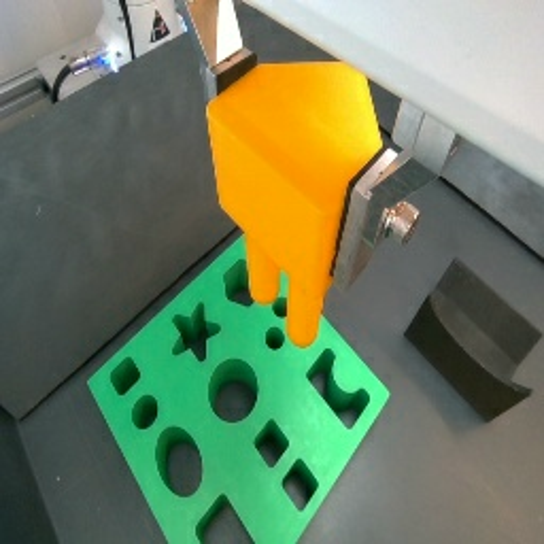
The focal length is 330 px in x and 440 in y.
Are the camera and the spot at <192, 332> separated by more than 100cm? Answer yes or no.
no
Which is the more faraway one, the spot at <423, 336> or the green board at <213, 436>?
spot at <423, 336>
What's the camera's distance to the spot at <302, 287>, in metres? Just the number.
0.139
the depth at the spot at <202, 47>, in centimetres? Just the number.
12.7
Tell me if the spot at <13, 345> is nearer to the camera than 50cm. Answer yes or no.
yes
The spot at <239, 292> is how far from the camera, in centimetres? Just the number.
46.1
